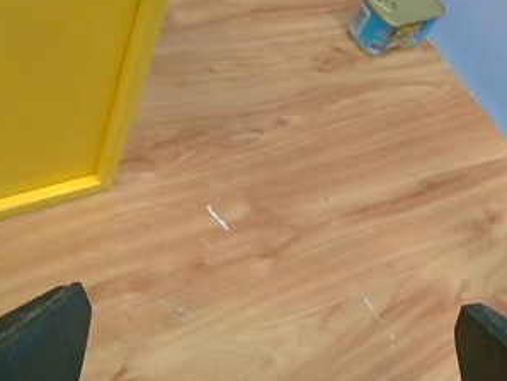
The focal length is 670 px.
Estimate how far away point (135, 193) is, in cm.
52.3
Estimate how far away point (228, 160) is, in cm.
57.6
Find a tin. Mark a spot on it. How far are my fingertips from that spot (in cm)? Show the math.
Where the fingertips would meet: at (270, 313), depth ≈ 14.9 cm
Tin: at (393, 19), depth ≈ 69.4 cm
Ahead = object depth − fingertip depth = 69.4 − 14.9 = 54.5 cm
Right of the fingertips ≈ 12.6 cm
Down from the fingertips ≈ -24.0 cm
Total distance = √(ahead² + right² + down²) = √(54.5² + 12.6² + (-24.0)²) = 60.9 cm
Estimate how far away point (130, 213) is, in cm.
51.2
